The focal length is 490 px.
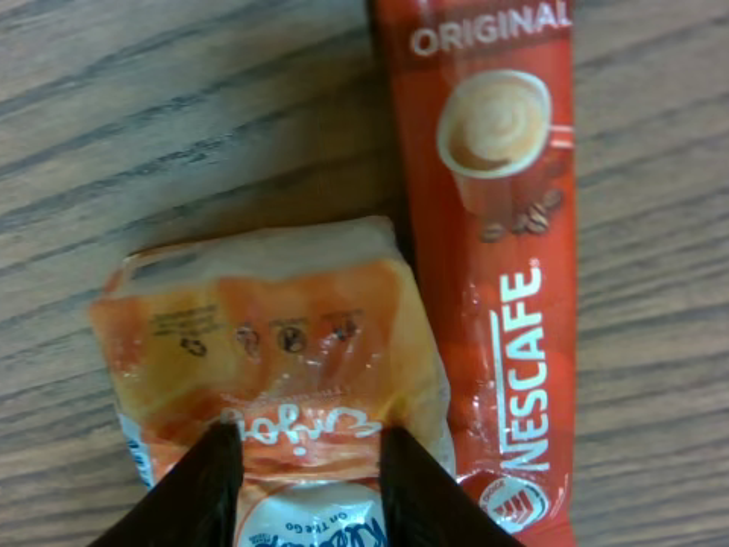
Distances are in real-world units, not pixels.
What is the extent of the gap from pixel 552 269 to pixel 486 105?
29 millimetres

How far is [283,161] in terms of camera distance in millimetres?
88

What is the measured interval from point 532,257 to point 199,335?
0.056m

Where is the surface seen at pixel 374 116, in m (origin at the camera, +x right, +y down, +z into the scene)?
(0.002, -0.028, 0.087)

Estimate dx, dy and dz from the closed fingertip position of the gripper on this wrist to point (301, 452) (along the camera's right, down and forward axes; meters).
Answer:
(-0.001, -0.004, -0.011)

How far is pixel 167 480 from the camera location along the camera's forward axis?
67 millimetres

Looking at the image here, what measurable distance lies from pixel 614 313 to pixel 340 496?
2.64 inches

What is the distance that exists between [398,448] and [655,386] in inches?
2.71

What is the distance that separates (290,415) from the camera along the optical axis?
0.266ft

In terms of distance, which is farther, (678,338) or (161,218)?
(678,338)

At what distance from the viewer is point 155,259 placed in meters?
0.088

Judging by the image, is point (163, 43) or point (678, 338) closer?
point (163, 43)

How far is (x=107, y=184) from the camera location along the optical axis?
8.6cm

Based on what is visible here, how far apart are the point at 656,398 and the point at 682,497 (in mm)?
33

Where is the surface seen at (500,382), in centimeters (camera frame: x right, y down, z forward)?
(2.3, 1.9, 8.8)

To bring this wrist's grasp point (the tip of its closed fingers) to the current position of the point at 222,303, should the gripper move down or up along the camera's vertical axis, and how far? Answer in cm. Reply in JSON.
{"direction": "up", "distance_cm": 3.0}

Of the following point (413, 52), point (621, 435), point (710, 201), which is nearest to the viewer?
point (413, 52)

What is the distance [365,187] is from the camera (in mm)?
92

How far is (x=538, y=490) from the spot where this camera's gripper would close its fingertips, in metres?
0.043

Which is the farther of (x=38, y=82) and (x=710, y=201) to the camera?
(x=710, y=201)

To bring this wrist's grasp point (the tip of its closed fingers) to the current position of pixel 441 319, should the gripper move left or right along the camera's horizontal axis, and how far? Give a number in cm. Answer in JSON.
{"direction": "right", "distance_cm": 2.3}

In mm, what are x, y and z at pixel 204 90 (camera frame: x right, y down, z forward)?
(-28, -32, 82)

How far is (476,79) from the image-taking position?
77mm

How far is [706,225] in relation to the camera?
0.102 meters

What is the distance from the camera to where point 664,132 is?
0.308ft

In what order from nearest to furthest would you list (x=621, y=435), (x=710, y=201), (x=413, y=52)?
(x=413, y=52) < (x=710, y=201) < (x=621, y=435)

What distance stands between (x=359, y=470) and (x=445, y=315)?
31mm
